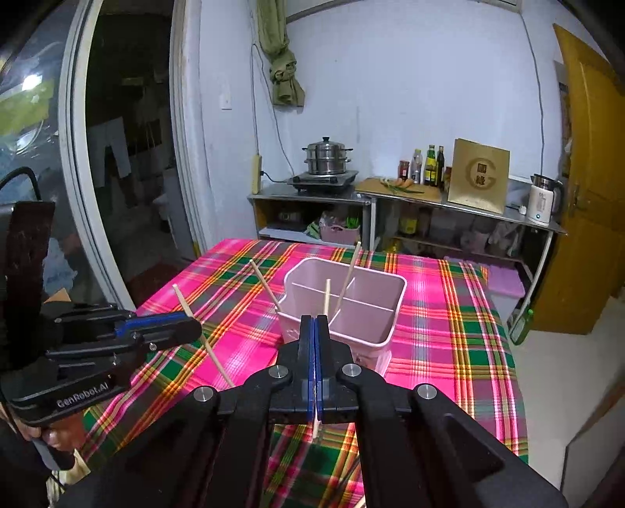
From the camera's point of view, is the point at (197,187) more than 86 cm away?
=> yes
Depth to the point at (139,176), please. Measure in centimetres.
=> 213.7 cm
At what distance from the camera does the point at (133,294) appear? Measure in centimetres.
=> 167.8 cm
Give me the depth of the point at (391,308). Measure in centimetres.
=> 30.9 cm
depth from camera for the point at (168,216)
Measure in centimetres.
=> 210.1 cm
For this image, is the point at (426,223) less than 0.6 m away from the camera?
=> no
